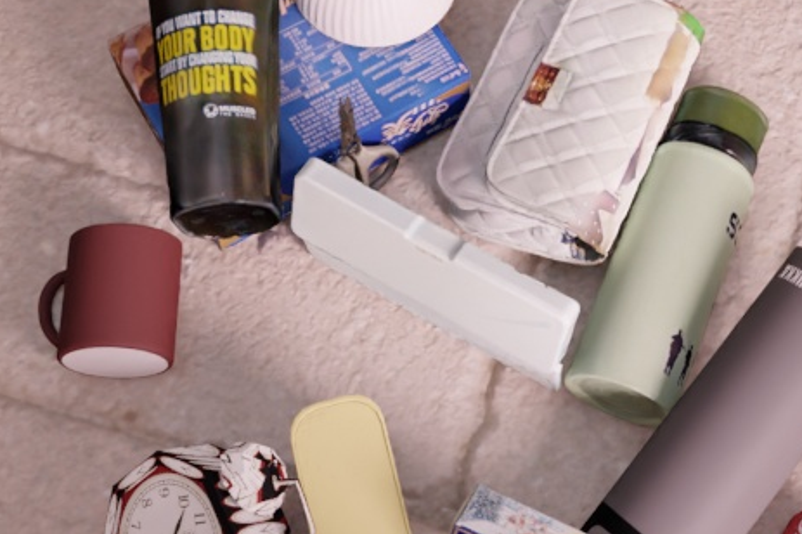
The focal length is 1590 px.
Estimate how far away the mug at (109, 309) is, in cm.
104.4
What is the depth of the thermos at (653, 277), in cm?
107.5
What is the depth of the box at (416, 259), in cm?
102.0
